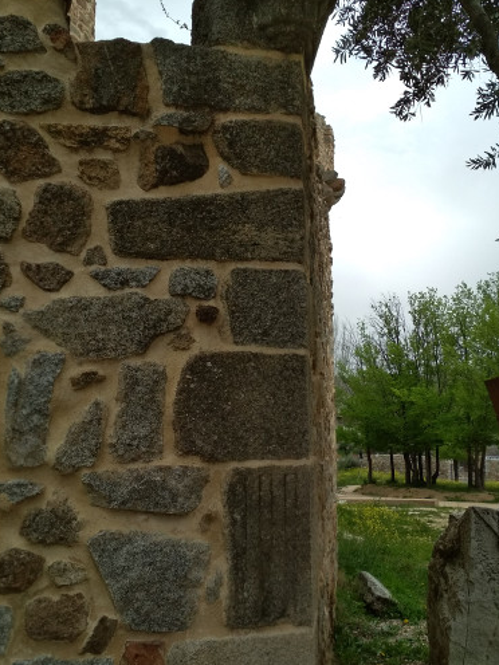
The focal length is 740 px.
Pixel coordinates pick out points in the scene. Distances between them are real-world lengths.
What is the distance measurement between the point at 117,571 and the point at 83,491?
284 millimetres

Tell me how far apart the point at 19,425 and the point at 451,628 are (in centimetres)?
336

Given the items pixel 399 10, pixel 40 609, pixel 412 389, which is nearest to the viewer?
pixel 40 609

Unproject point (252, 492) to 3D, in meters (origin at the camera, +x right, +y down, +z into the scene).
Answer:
(0.01, 0.55, 2.53)

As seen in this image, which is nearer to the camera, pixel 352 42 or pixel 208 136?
pixel 208 136

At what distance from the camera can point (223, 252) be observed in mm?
2625

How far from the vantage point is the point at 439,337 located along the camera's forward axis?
2601 centimetres

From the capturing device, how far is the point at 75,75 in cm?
264

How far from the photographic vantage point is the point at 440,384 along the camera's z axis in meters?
25.7

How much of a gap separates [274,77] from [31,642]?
2.14 m

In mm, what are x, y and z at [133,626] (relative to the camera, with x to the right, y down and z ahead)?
(-378, 960, 2427)

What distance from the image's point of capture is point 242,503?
2.52 metres

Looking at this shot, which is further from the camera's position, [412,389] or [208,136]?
[412,389]

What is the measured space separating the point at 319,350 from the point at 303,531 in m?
1.72

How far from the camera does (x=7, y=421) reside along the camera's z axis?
247 centimetres

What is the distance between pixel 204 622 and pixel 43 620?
0.52 metres

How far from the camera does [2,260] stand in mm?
2532

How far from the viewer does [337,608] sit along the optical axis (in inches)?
240

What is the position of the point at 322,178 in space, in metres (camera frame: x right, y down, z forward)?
(0.61, -1.28, 6.11)

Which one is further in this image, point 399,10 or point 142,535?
point 399,10

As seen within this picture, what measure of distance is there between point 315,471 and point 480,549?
2378mm

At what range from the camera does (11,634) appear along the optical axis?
2.39m

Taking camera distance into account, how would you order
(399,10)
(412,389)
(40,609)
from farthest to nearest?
(412,389), (399,10), (40,609)
